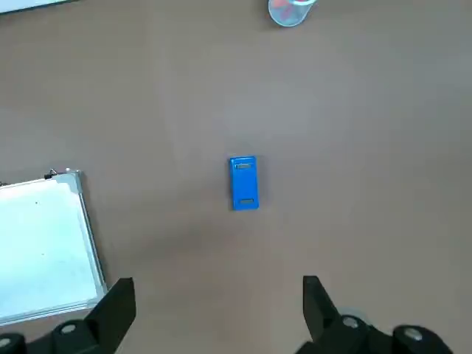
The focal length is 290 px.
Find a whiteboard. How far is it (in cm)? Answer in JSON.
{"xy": [51, 274], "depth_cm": 61.2}
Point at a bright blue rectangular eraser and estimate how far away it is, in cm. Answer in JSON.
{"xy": [243, 169], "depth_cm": 56.7}
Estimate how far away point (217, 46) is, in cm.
57.7
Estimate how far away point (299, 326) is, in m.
0.648
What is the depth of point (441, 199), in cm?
62.6
